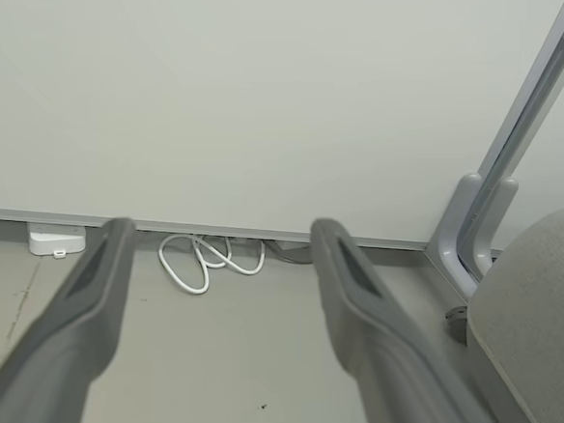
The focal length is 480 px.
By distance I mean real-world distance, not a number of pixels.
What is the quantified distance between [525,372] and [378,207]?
0.366 metres

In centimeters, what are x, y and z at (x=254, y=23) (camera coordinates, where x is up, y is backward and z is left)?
(26.2, -64.9, 3.8)

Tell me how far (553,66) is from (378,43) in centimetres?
30.9

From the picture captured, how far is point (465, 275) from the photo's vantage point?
903 millimetres

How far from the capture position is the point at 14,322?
2.131 feet

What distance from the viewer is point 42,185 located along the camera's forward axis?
2.365ft

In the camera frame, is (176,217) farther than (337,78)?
Yes

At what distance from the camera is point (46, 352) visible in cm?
7.3

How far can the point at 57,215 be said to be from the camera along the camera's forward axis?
0.755m

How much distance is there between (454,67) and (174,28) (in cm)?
43.1

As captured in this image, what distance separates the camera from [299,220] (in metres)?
0.858

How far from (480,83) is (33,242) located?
78.0 centimetres

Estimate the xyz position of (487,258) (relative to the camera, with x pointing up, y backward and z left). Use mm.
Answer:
(-91, -964, -400)

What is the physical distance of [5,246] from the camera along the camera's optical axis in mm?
769

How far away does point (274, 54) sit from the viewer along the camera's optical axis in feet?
2.227

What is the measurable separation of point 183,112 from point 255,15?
0.174 m

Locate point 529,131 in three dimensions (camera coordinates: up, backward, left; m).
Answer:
(0.139, -0.849, -0.427)

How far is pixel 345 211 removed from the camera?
34.23 inches

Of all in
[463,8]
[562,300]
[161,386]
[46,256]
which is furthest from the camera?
[46,256]

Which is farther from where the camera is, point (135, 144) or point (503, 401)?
point (135, 144)

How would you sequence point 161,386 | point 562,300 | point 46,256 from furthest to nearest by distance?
1. point 46,256
2. point 161,386
3. point 562,300

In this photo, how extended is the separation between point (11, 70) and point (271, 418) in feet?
1.944

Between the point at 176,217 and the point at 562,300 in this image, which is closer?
the point at 562,300
